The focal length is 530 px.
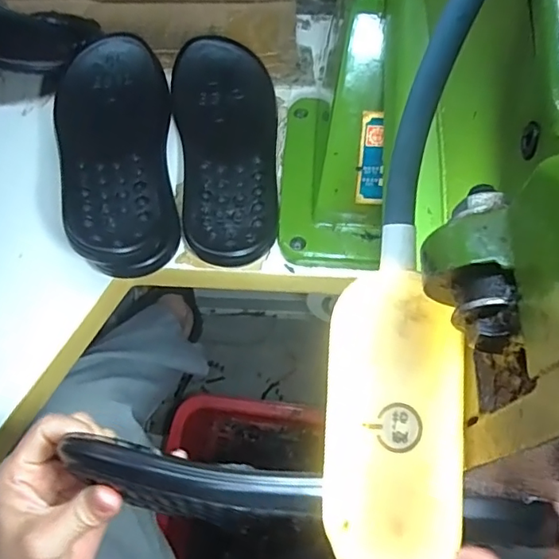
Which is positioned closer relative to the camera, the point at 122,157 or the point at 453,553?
the point at 453,553

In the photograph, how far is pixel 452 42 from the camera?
0.132m

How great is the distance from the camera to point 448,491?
13.4 cm

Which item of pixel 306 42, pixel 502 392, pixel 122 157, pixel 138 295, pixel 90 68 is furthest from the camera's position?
pixel 138 295

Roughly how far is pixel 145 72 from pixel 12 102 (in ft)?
0.487

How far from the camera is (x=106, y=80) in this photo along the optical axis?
1.734 feet

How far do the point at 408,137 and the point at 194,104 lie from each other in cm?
44.0

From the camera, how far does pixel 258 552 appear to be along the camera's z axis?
1.025m

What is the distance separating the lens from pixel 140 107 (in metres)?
0.523

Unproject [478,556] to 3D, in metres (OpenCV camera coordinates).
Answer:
(0.093, 0.130, 0.264)

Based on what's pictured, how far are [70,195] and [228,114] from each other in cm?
18.5

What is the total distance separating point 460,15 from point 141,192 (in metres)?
0.367

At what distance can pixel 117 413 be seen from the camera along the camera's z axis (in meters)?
0.556

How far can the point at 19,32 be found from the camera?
537 millimetres

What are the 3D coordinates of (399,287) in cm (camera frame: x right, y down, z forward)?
(3.0, 0.2, 13.7)

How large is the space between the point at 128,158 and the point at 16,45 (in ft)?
0.655

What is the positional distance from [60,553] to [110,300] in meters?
0.219

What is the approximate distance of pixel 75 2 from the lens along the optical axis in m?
0.615

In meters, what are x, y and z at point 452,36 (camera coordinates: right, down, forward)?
(0.043, -0.060, 0.131)

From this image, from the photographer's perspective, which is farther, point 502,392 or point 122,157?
point 122,157

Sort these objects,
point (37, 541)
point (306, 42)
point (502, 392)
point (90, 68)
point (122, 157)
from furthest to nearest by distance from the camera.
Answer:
point (306, 42), point (90, 68), point (122, 157), point (37, 541), point (502, 392)

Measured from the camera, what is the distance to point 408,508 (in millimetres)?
134

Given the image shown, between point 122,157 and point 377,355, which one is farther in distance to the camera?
point 122,157
